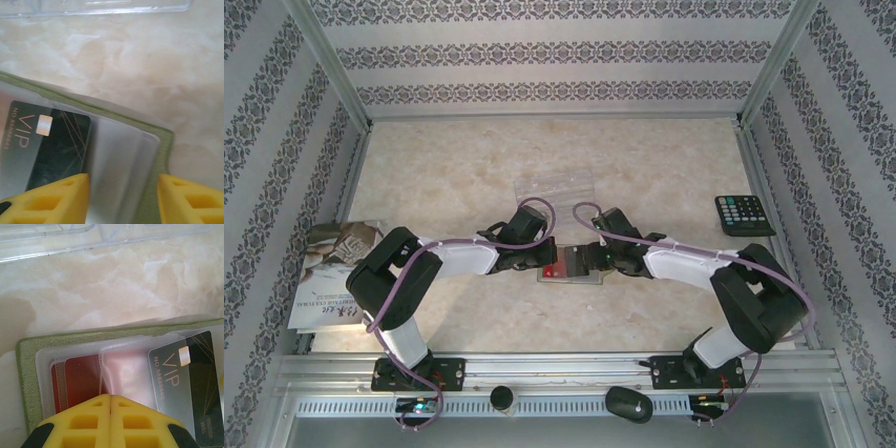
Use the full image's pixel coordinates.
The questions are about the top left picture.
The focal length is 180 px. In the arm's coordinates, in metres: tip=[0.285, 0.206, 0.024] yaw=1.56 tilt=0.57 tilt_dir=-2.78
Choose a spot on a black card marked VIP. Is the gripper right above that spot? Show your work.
Black card marked VIP: at (52, 144)
Going straight down, the gripper lands at: (129, 175)
Offset right in the picture ≈ -0.040 m
Offset up in the picture ≈ 0.019 m
Picture right, in the arm's axes = (cos(yaw), sin(yaw)) = (cos(1.56), sin(1.56)) = (0.011, 1.000)
Picture up, in the arm's axes = (-sin(yaw), cos(yaw)) = (-1.000, 0.011)
Move = offset right · picture right + offset up · picture up = -0.040 · (0.011, 1.000) + 0.019 · (-1.000, 0.011) = (-0.019, -0.040) m
Goal = tip + move = (0.285, 0.206) + (-0.019, -0.040) = (0.266, 0.166) m
Length of the move = √((-0.019)² + (-0.040)²) = 0.044 m
Lined up (within 0.02 m)? 0.044 ≥ 0.02, so no
